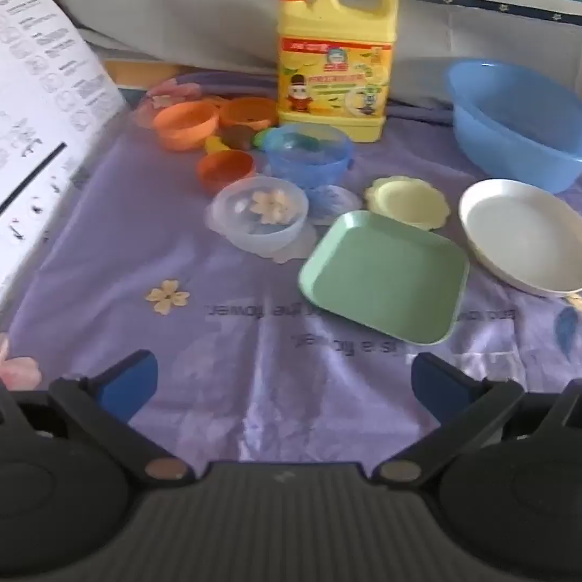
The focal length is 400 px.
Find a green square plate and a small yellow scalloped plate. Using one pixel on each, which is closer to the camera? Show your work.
Green square plate: pixel (382, 274), depth: about 36.7 cm
Small yellow scalloped plate: pixel (407, 199), depth: about 44.6 cm
Depths: 36.7 < 44.6
Closer to the camera: green square plate
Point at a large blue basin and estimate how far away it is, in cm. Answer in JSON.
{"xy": [527, 120], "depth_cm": 55.3}
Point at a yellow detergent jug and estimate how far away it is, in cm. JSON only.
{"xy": [335, 64], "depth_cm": 45.3}
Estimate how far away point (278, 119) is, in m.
0.534
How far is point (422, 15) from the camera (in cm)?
51.9
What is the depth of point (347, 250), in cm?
38.9
